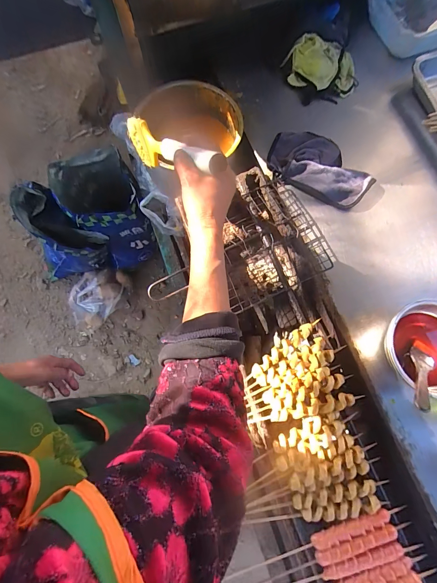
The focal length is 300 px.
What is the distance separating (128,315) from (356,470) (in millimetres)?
1032

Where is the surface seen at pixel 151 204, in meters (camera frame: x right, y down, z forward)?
(-0.188, -0.243, 0.852)

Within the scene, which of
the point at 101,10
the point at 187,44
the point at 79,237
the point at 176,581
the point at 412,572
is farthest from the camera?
the point at 79,237

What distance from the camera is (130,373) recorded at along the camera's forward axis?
1244 millimetres

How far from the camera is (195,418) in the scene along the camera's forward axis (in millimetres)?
253

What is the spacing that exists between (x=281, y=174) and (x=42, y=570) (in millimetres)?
640

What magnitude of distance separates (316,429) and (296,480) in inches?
3.18

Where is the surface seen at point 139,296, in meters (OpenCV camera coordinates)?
(-0.341, 0.023, 1.314)

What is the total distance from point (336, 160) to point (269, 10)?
0.31 meters

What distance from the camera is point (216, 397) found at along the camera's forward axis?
265 mm

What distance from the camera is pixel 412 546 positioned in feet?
1.48

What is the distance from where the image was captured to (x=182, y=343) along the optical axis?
29.5 centimetres

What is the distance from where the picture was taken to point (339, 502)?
0.46m

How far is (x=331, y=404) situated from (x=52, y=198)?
92.4 centimetres

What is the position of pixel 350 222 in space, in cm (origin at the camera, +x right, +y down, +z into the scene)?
(26.5, -13.8, 60.8)

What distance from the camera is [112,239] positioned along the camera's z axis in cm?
103.0

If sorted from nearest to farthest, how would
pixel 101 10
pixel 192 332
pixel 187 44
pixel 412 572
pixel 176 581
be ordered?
pixel 176 581 < pixel 192 332 < pixel 412 572 < pixel 101 10 < pixel 187 44

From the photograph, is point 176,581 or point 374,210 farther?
point 374,210

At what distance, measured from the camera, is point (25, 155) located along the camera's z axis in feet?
4.40

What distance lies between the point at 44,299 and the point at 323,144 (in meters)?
1.20

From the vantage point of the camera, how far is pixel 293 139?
2.025 feet

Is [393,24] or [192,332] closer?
[192,332]

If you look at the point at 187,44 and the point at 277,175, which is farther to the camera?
the point at 187,44
